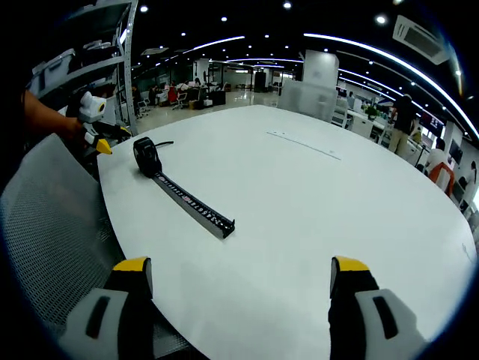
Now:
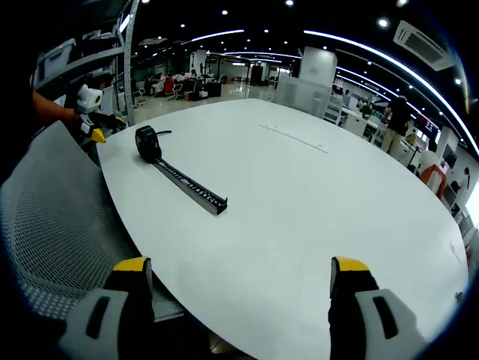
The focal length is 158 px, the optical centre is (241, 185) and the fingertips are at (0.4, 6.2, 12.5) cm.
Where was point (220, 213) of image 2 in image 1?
[226, 236]
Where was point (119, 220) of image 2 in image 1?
[115, 241]
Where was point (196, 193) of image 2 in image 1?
[199, 213]
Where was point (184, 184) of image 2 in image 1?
[186, 203]
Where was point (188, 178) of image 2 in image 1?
[190, 195]
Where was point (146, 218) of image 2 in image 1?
[144, 241]
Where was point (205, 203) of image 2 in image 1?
[209, 225]
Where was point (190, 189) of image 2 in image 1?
[192, 208]
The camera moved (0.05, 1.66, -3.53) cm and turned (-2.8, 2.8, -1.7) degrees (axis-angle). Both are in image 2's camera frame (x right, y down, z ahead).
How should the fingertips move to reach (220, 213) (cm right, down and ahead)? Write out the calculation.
In image 1: (226, 236)
Lens distortion: too large to triangulate
Depth: about 26.4 cm
Right of the camera: about -3.7 cm
Down from the camera: about 4.7 cm
Offset = (right, down, depth) - fingertips = (-3.7, 4.7, 26.4) - (0.4, 6.2, 12.5) = (-4.1, -1.5, 13.9) cm
Between the fingers? no
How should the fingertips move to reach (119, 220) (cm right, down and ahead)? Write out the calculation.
In image 1: (115, 241)
Lens distortion: too large to triangulate
Depth: about 22.9 cm
Right of the camera: about -23.2 cm
Down from the camera: about 6.5 cm
Offset = (right, down, depth) - fingertips = (-23.2, 6.5, 22.9) - (0.4, 6.2, 12.5) = (-23.6, 0.3, 10.4) cm
Between the fingers? no
